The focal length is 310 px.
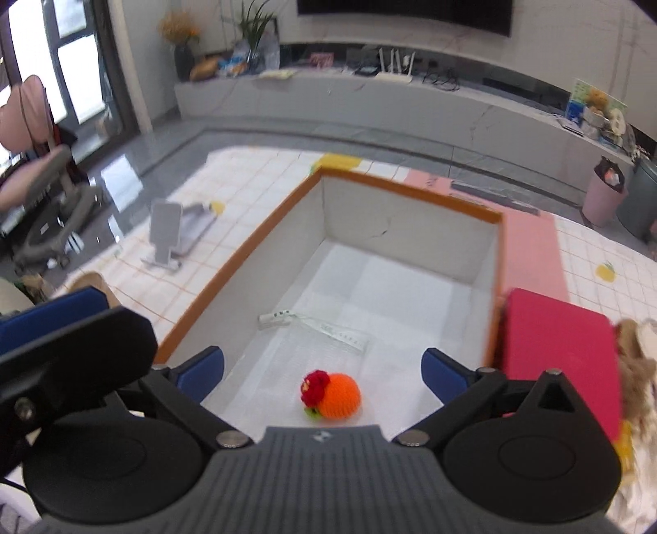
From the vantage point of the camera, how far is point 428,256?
34.2 cm

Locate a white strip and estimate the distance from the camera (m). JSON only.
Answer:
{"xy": [325, 329], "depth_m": 0.323}

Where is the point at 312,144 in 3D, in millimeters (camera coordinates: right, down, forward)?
(-69, -703, 1516)

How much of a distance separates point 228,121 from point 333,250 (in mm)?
1933

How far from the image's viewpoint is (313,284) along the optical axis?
35.9 centimetres

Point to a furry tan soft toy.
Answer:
(635,366)

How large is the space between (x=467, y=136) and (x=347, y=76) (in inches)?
28.27

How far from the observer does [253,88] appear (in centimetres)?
166.6

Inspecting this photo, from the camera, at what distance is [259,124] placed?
1761 mm

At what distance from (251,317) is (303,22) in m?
1.956

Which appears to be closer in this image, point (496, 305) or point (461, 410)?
point (461, 410)

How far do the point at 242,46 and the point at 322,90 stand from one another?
2.495ft

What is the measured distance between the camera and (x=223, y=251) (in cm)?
40.4

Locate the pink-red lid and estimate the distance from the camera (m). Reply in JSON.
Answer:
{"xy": [559, 353], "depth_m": 0.172}

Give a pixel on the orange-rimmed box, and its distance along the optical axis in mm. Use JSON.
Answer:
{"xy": [230, 271], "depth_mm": 246}

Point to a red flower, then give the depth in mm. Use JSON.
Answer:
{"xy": [315, 389], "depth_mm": 246}

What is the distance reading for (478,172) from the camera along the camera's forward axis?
1285 millimetres

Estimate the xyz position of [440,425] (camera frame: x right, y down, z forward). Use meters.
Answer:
(0.027, 0.034, 0.062)

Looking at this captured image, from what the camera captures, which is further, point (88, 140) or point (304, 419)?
point (88, 140)

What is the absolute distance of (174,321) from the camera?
331mm

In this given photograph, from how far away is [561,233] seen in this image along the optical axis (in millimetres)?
417

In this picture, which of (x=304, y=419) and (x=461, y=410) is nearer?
(x=461, y=410)
